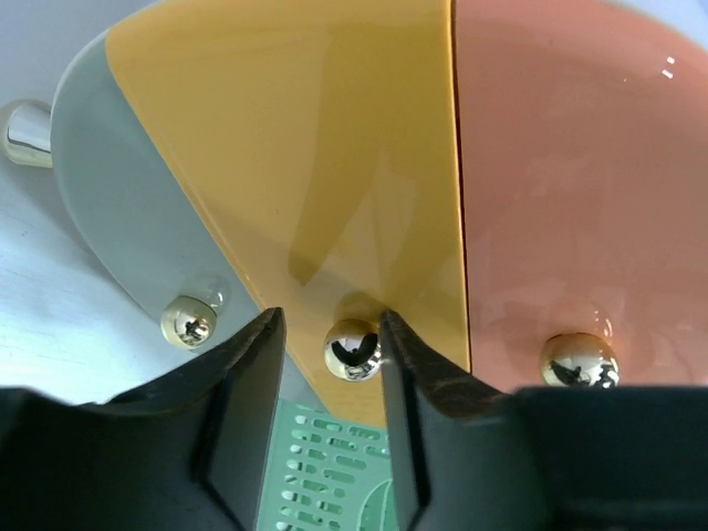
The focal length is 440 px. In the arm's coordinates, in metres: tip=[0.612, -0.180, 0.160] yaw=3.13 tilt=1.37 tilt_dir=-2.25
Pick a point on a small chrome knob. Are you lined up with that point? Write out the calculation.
Small chrome knob: pixel (188, 323)
Spot straight below the gripper: (330, 318)
Gap right in the image: about 0.010 m (as if seen from straight overhead; perspective puts the point's pixel left of the landing spot)
Gap up in the image: about -0.006 m
Image right, in the arm's axes = (cos(yaw), sin(yaw)) = (cos(3.13), sin(3.13)) = (-1.000, 0.012)
Image up, in the arm's axes = (-sin(yaw), cos(yaw)) = (-0.012, -1.000)
Move = gap right * image right + gap up * image up = 0.010 * (-1.000, 0.012) + (-0.006) * (-0.012, -1.000) = (-0.010, 0.006) m
Target = tip + move = (0.612, -0.180) + (-0.010, 0.006) = (0.602, -0.174) m
Length of the move = sqrt((-0.010)^2 + 0.006^2) = 0.012 m
Lined up (within 0.02 m)? 0.012 < 0.02, so yes
